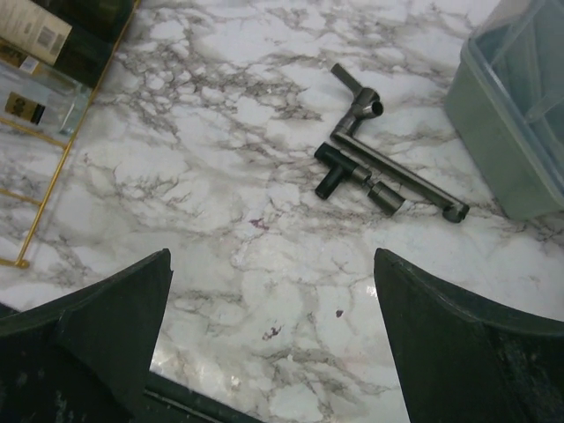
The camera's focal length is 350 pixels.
Point x=38, y=276 lies at roughly 0.444 m from the camera.
As the crow flies, point x=77, y=217 to point x=331, y=231 is 0.342 m.
A string stretched from point x=100, y=322 to point x=122, y=381 would measure 0.025 m.
Point x=431, y=219 has a depth from the camera of 0.431 m.
The distance between the lens and point x=331, y=231 is 0.436 m.
The estimated depth of point x=122, y=381 from the camera is 0.105 m.
